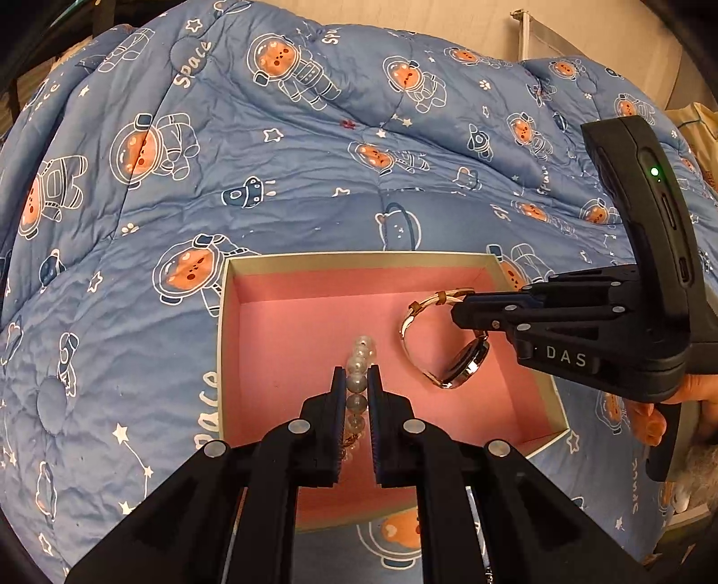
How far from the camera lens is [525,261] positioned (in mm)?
258

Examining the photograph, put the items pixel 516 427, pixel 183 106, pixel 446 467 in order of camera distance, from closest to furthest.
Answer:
pixel 446 467, pixel 516 427, pixel 183 106

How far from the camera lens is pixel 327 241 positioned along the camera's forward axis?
0.753 feet

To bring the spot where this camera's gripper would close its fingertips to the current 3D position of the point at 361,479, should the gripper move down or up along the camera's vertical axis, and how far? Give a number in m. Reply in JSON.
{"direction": "down", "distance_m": 0.069}

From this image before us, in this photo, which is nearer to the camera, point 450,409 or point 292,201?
point 450,409

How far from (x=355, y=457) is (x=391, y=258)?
12.8 cm

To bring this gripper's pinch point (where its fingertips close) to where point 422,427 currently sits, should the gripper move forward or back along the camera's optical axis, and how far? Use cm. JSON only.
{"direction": "back", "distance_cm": 5.4}

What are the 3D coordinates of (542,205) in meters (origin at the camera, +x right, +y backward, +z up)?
(0.332, -0.393, 0.176)

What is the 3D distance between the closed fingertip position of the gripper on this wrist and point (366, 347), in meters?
0.01

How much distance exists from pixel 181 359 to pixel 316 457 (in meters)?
0.14

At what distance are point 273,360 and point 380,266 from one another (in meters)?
0.10

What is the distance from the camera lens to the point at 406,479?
0.217 ft

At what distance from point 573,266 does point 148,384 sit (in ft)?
1.44

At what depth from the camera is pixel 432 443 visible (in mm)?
70

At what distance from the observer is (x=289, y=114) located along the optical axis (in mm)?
284

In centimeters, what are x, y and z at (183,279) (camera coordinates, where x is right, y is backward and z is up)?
(-13.9, -18.8, 1.8)

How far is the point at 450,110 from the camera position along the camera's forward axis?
1.057 feet

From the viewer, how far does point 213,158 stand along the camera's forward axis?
0.24m

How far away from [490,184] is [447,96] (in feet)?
0.51

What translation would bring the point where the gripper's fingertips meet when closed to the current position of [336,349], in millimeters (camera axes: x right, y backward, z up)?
(-14, -52, 3)

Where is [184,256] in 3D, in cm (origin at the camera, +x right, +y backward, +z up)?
(-14.9, -20.0, 3.9)

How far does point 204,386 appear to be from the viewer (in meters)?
0.15

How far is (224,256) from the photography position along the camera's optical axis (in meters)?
0.21

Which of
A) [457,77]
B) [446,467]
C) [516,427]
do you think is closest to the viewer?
[446,467]

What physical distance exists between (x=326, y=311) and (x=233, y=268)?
73 millimetres

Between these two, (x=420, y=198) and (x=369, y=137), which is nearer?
(x=420, y=198)

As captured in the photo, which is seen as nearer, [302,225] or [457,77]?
[302,225]
